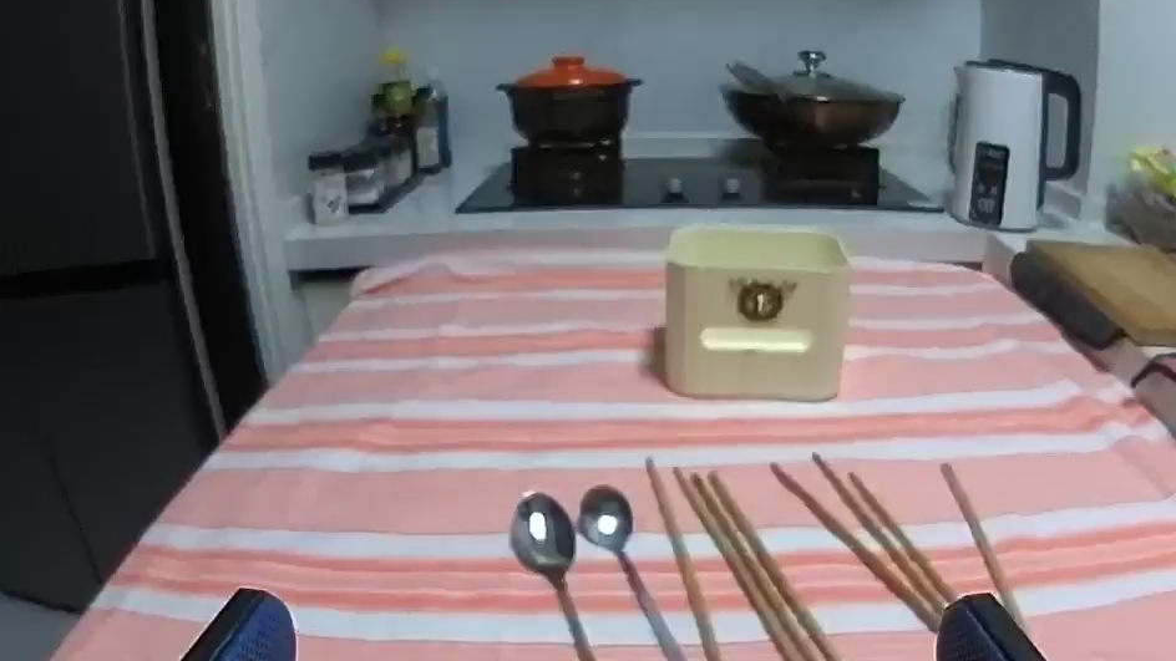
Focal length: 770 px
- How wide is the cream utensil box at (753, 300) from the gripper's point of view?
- Best guess: 15.8 cm.
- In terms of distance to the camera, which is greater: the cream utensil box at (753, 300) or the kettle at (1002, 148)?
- That would be the kettle.
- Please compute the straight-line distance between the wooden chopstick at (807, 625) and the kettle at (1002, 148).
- The distance is about 83.1 cm.
